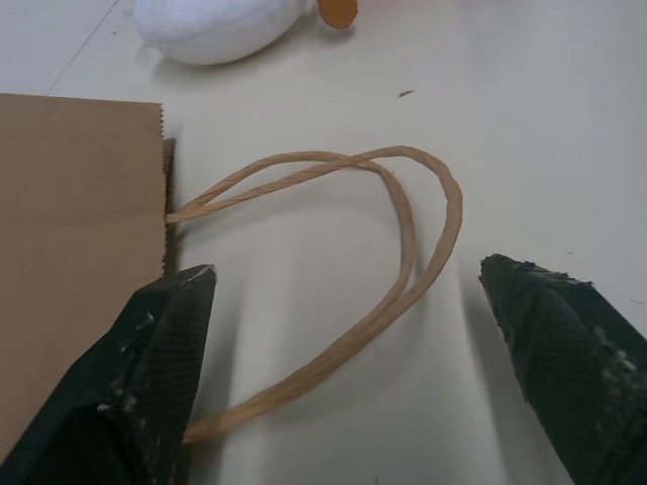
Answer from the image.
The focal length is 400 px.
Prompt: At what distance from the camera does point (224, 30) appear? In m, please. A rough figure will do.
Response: 0.21 m.

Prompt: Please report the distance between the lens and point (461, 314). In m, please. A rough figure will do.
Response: 0.12 m.

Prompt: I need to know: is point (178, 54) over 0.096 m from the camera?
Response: Yes.

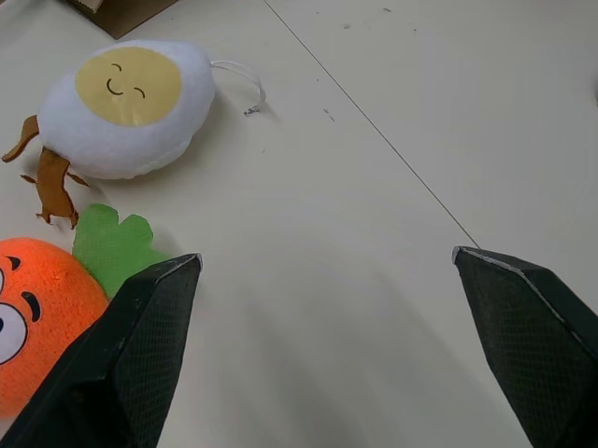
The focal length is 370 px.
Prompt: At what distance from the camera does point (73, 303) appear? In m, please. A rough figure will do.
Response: 0.17 m.

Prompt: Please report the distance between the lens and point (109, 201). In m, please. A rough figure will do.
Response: 0.23 m.

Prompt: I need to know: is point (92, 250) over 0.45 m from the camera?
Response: No.

